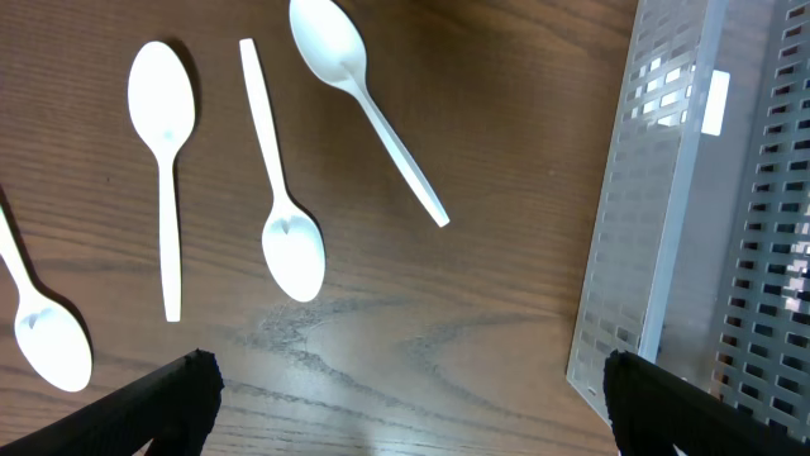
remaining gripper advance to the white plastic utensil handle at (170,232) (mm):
157
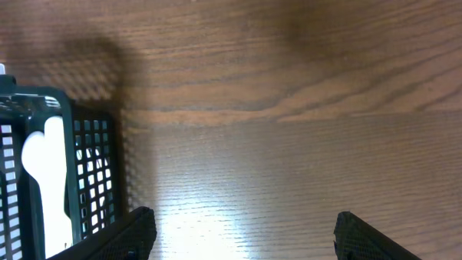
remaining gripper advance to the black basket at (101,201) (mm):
115
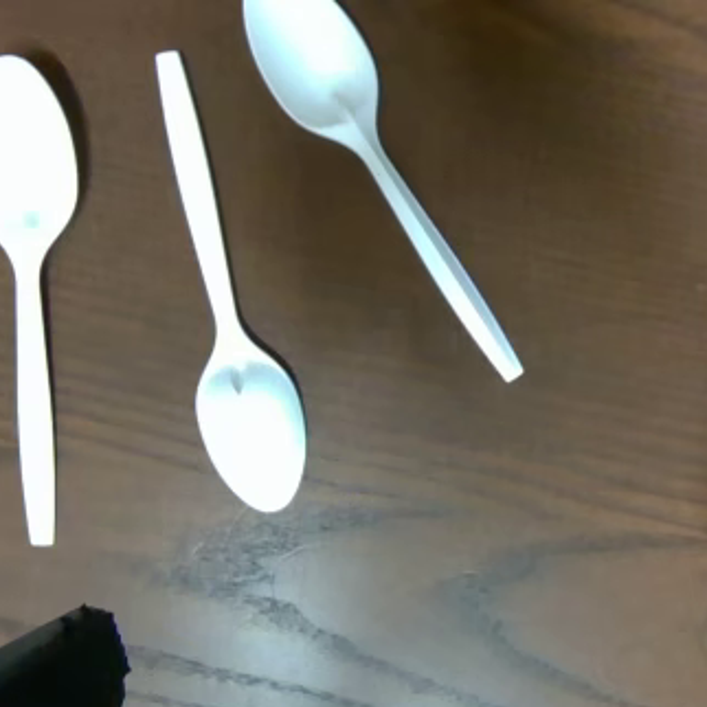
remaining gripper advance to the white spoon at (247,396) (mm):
163
